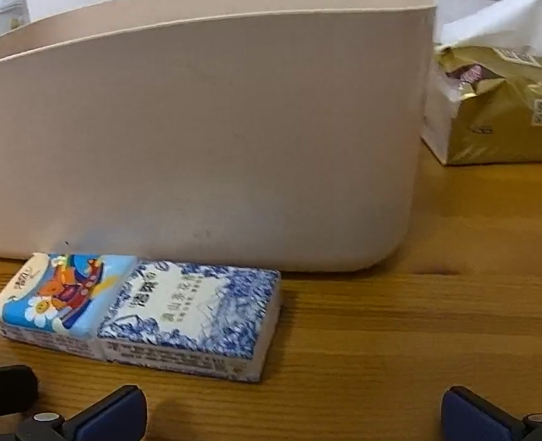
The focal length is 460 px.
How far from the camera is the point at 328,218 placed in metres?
0.180

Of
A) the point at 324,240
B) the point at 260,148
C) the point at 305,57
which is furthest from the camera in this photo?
the point at 324,240

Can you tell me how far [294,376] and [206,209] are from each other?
73 mm

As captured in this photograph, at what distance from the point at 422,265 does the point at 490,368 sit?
0.066 m

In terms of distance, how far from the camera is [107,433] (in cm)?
10.0

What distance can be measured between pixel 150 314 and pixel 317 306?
0.236ft

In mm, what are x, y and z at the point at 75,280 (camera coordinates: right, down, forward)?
(-87, 25, 191)

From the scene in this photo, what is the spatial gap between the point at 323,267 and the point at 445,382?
7.2 cm

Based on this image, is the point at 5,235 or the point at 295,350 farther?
the point at 5,235

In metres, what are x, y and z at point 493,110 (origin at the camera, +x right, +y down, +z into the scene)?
(0.140, -0.074, 0.266)

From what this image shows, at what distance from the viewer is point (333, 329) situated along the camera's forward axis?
0.184 meters

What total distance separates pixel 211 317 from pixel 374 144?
8.5 centimetres

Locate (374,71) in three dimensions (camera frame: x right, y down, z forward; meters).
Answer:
(0.033, -0.049, 0.142)

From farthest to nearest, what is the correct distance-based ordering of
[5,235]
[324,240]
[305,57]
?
[5,235]
[324,240]
[305,57]

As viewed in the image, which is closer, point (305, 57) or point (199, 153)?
point (305, 57)

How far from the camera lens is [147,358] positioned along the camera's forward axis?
0.167m

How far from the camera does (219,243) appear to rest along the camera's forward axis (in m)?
0.192

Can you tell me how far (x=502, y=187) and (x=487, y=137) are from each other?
0.118 ft

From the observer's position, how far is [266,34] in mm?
135

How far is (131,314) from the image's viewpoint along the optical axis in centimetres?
17.0

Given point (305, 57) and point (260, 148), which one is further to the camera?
point (260, 148)

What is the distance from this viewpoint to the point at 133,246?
0.202 metres

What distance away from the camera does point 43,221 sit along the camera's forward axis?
0.202m
